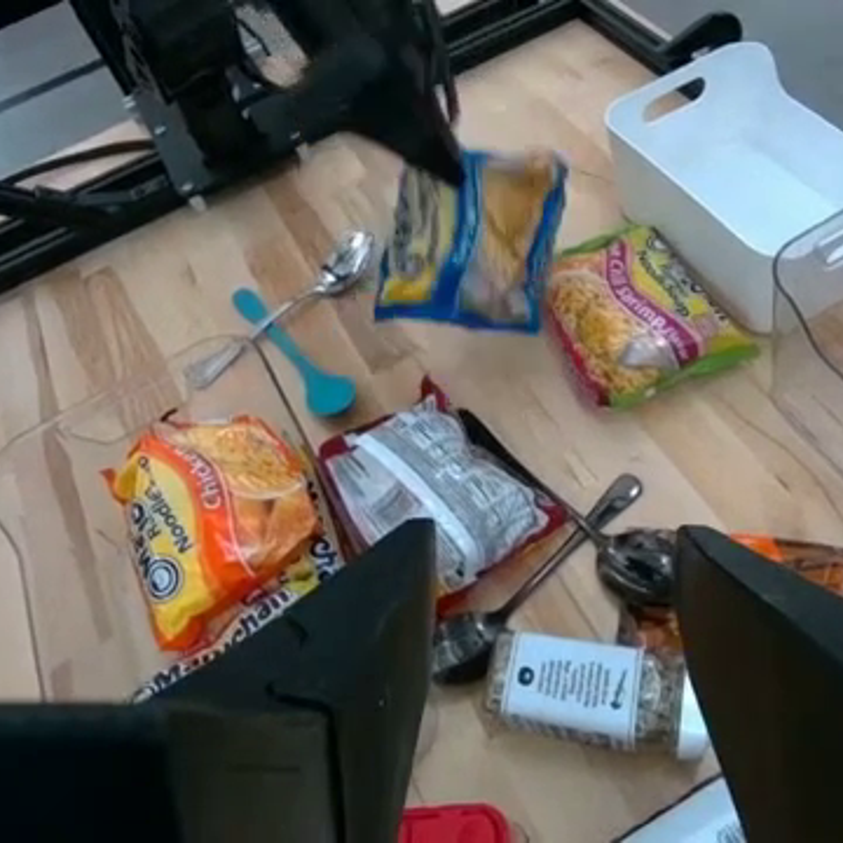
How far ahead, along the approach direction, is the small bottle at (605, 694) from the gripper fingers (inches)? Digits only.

7.8

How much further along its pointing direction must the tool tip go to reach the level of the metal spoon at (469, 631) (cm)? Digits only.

25.5

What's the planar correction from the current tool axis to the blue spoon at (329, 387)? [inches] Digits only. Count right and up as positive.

-4.9, -4.3

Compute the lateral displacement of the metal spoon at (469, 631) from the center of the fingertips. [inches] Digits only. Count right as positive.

-0.9

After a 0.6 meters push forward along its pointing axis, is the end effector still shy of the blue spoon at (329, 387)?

no

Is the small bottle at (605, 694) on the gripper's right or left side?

right

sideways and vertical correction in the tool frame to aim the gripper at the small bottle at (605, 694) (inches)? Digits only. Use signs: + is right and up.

1.7, -7.5

